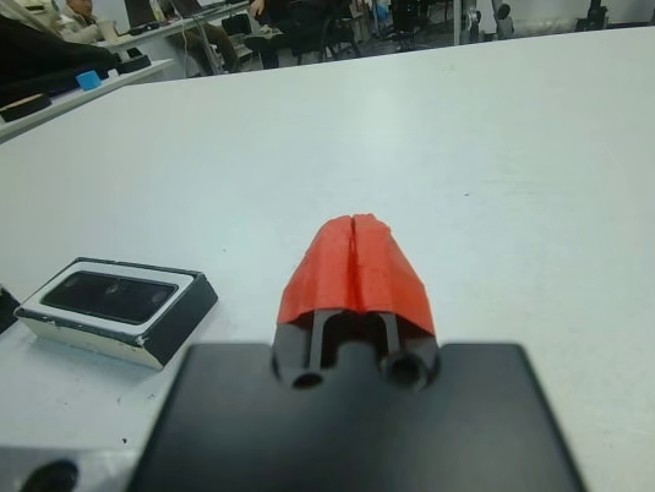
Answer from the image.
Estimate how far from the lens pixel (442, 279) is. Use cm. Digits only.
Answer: 18.1
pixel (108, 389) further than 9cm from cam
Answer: Yes.
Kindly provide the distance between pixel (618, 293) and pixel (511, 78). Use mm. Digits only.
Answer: 331
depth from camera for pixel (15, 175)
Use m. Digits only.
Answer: 0.533
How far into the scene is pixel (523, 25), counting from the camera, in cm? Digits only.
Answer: 265.0
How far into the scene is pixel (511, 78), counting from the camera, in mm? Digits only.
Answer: 397
